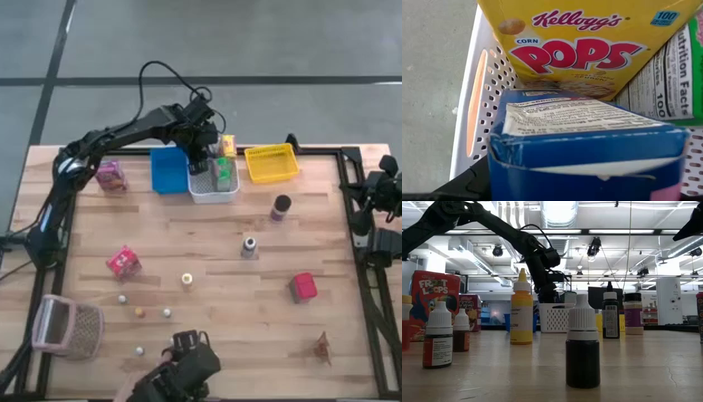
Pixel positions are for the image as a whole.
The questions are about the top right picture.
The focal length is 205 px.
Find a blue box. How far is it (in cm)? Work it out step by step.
Pixel: (587, 157)
Edge pixels: (488, 158), (684, 158)
Apparent span = 684 - 488 = 196 px
True span ~ 5.2 cm
Depth = focal length * true span / apparent span = 205 * 5.2 / 196 = 5.4 cm
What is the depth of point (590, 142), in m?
0.052
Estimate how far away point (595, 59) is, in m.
0.132
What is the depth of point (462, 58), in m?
1.079
